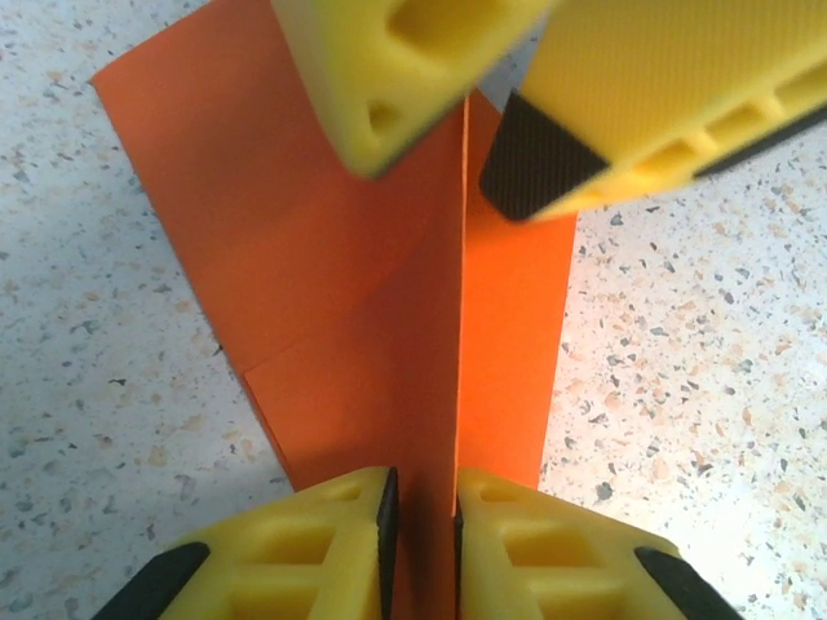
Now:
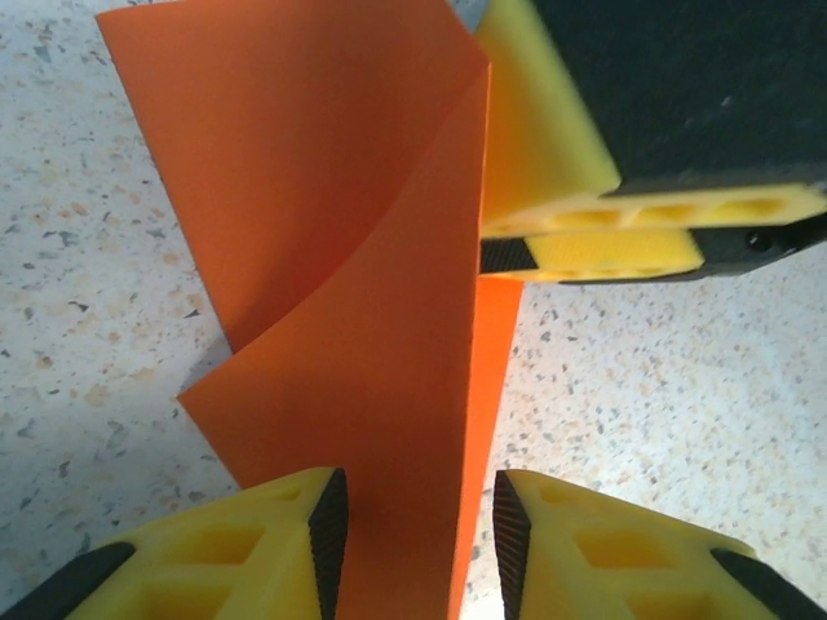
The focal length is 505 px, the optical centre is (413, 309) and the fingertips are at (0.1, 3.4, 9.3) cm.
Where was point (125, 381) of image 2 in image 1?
[179, 434]
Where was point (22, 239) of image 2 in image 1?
[54, 343]
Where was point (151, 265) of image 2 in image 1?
[168, 319]
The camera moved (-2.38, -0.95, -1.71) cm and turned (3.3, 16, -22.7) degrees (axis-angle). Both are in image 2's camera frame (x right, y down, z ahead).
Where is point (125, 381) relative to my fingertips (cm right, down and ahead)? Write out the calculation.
Same point in image 1: (179, 434)
Lens distortion: small
Without the rotation = (179, 434) rotated by (-3.3, -16, 22.7) degrees = (-72, 339)
Parallax in x = -72 - 125 = -197 px
Pixels from centre = -72 - 413 = -485 px
Depth = (focal length * move right - pixels from centre * move ahead) / parallax = (505 * (-2.38) - (-485) * (-1.71)) / (-197) = (-1201.9 - 829.35) / (-197) = -2031.25 / (-197) = 10.3 cm
Right of the camera = (x - centre x) * depth / focal length = (125 - 413) * 10.3 / 505 = -5.9 cm
Down from the camera = (y - centre y) * depth / focal length = (381 - 309) * 10.3 / 505 = 1.5 cm
Offset = (right, down, depth) - fingertips = (-5.9, 1.5, 10.3) - (0.1, 3.4, 9.3) = (-6.0, -1.9, 1.0) cm
Is that point where the fingertips would close? no
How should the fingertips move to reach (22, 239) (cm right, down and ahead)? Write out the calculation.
Same point in image 1: (54, 343)
Lens distortion: small
Without the rotation = (54, 343) rotated by (-3.3, -16, 22.7) degrees = (-199, 169)
Parallax in x = -199 - 22 = -221 px
Pixels from centre = -199 - 413 = -612 px
Depth = (focal length * move right - pixels from centre * move ahead) / parallax = (505 * (-2.38) - (-612) * (-1.71)) / (-221) = (-1201.9 - 1046.52) / (-221) = -2248.42 / (-221) = 10.2 cm
Right of the camera = (x - centre x) * depth / focal length = (22 - 413) * 10.2 / 505 = -7.9 cm
Down from the camera = (y - centre y) * depth / focal length = (239 - 309) * 10.2 / 505 = -1.4 cm
Offset = (right, down, depth) - fingertips = (-7.9, -1.4, 10.2) - (0.1, 3.4, 9.3) = (-8.0, -4.8, 0.9) cm
Is that point where the fingertips would close? no
